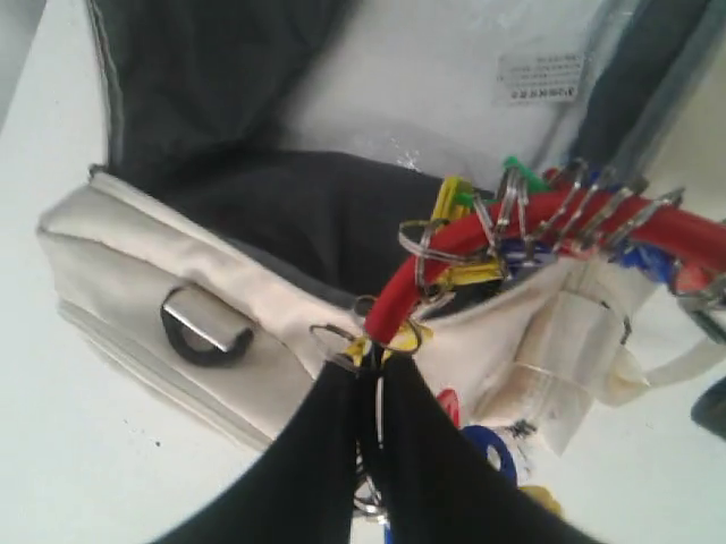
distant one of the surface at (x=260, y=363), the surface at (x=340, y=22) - The surface at (x=340, y=22).
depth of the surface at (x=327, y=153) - 32 centimeters.
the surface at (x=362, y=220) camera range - 28 centimeters.
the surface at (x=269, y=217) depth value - 28 centimeters.
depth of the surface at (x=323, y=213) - 27 centimeters.
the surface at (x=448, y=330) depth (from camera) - 23 centimeters.
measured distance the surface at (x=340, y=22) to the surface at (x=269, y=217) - 16 centimeters.
